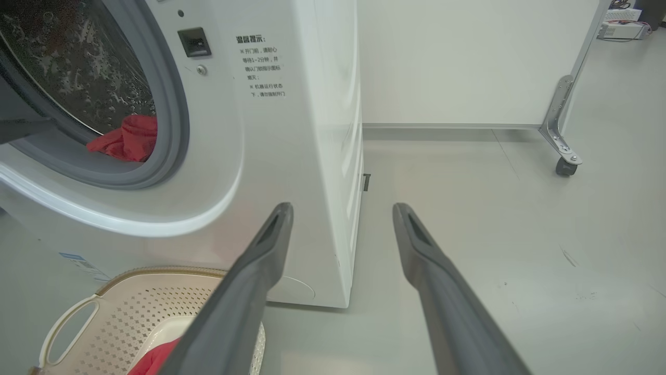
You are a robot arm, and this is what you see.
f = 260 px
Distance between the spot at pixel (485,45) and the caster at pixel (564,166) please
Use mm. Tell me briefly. Best guess: 408 mm.
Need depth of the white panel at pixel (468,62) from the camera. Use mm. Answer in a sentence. The depth is 711 mm.
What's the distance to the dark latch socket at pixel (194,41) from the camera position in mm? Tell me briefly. 212 mm.
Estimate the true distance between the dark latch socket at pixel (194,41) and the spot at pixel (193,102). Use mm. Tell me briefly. About 57 mm, straight-line.
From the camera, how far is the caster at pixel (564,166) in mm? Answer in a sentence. It's 700 mm away.
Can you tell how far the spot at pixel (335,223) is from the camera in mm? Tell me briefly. Depth: 336 mm.
